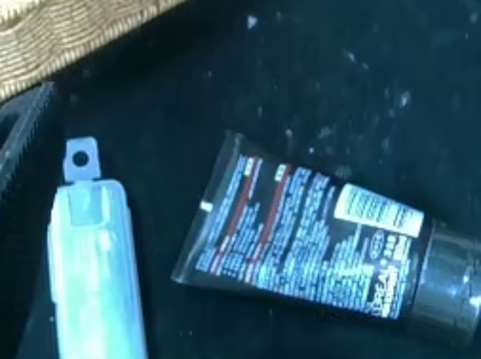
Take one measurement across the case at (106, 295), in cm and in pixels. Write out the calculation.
True size ≈ 3.7 cm
Edges: (53, 302), (140, 291)
Size in the image = √((140 − 53)² + (302 − 291)²) = 88 px
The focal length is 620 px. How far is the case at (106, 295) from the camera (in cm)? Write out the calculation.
Depth = focal length × true size / size in the image = 620 × 3.7 / 88 = 26.1 cm
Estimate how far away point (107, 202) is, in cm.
27.7
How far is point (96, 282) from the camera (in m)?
0.264
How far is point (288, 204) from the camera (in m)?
0.276
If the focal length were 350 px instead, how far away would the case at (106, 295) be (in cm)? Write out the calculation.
Depth = focal length × true size / size in the image = 350 × 3.7 / 88 = 14.7 cm
